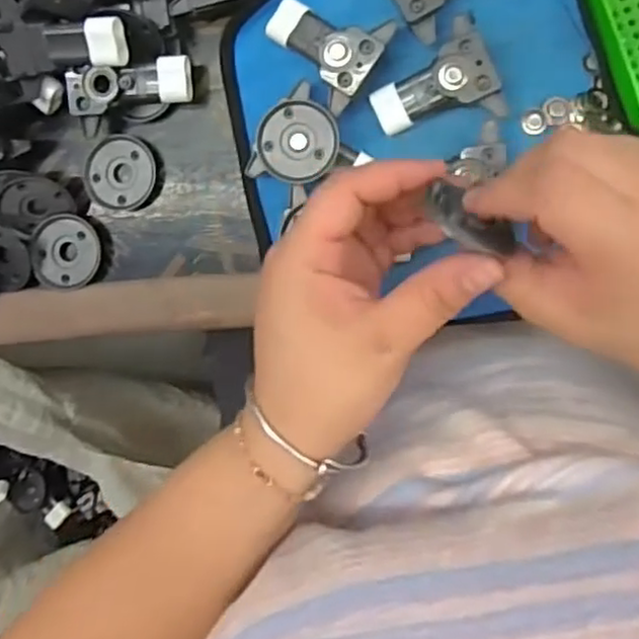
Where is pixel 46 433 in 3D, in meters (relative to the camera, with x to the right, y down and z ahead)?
(-0.181, 0.066, 0.487)

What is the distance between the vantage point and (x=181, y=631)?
310mm

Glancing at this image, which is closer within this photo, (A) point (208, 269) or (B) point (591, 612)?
(B) point (591, 612)

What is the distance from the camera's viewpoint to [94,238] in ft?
1.293

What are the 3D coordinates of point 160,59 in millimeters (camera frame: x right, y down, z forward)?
(-87, -144, 345)

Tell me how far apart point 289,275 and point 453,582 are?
0.118 m

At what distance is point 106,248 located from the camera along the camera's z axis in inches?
15.59

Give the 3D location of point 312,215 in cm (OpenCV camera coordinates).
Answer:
(-0.2, -4.2, 25.1)

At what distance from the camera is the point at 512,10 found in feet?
1.058

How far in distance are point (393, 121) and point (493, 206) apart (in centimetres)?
12.8

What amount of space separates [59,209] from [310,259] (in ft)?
0.661

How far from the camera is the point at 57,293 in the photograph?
39.7 centimetres

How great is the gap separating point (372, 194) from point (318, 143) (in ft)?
0.316

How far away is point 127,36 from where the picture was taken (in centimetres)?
33.7

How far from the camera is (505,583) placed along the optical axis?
246 mm

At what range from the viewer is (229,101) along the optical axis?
36.3 centimetres

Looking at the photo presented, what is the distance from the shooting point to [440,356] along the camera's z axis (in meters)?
0.364

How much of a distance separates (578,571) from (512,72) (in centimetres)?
22.6

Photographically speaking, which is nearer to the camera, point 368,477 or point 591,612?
point 591,612

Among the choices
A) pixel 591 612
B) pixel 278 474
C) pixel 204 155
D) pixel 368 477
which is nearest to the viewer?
pixel 591 612

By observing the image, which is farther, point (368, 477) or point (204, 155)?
point (204, 155)

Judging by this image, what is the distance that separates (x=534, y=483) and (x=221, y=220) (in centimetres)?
20.8

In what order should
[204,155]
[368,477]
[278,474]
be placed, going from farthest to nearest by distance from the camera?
[204,155], [368,477], [278,474]
